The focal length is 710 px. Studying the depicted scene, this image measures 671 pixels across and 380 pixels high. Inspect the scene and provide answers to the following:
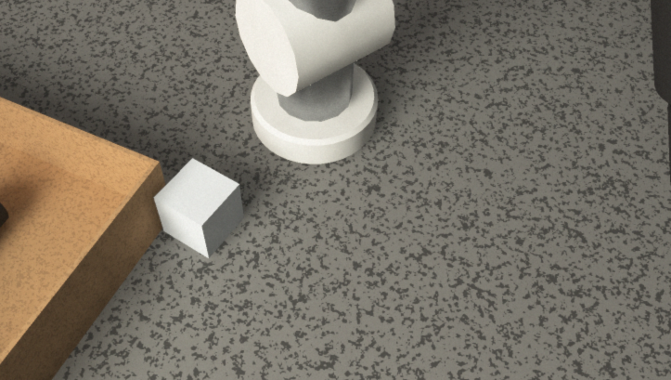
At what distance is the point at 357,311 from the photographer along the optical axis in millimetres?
589

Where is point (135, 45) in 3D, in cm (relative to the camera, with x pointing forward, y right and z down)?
(77.5, -21.9, -15.9)

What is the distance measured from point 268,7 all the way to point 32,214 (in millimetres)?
287

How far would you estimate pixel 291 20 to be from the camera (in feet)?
1.832

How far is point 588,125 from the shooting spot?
72.1cm

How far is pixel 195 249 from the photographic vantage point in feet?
2.030

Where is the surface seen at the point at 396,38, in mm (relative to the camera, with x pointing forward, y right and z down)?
(791, 68, -168)

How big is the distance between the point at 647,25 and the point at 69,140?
634 millimetres

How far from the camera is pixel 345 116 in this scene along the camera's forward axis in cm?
67.2

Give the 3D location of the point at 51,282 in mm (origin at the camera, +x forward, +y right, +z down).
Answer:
(593, -241, 79)

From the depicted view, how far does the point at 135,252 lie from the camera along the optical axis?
0.600 metres

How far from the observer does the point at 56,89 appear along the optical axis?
2.400 ft

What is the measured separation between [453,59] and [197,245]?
1.152ft

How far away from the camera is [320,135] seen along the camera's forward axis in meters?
0.658

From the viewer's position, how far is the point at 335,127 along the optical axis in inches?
26.12
